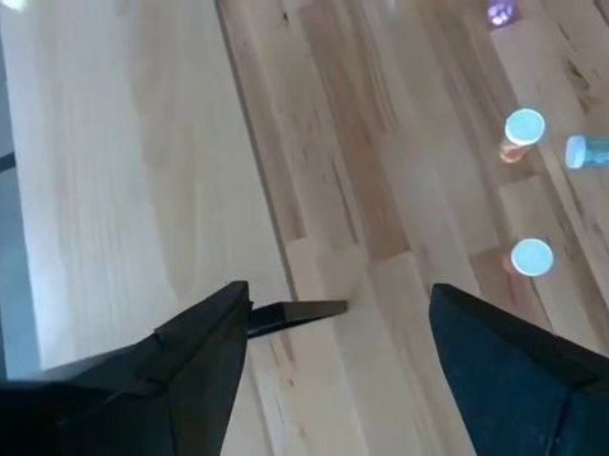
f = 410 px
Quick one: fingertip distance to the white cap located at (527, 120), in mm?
about 268 millimetres
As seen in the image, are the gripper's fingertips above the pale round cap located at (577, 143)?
no
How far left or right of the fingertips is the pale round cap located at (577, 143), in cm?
right by 20.5 centimetres
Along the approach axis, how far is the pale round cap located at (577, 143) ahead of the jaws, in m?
about 0.238 metres
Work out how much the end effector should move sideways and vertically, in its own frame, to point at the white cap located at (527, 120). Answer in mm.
right by 151 millimetres / up by 29 millimetres
